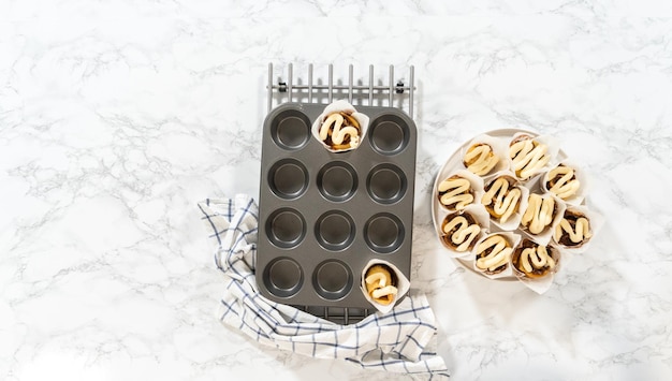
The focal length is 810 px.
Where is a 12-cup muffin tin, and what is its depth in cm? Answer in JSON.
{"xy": [333, 206], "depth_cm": 136.3}
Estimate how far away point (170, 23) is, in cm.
148.3
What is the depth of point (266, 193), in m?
1.357
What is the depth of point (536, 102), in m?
1.475
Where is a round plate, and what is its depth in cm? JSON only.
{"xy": [459, 165], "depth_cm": 144.2}
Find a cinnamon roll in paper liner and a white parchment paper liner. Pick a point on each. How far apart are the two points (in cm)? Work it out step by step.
Cinnamon roll in paper liner: pixel (536, 264), depth ≈ 137.3 cm
White parchment paper liner: pixel (337, 110), depth ≈ 134.2 cm
Difference in the image plane ≈ 42.5 cm
Depth difference = 137.3 − 134.2 = 3.1 cm
Straight-line distance = √(difference in the image plane² + depth difference²) = √(42.5² + 3.1²) = 42.6 cm
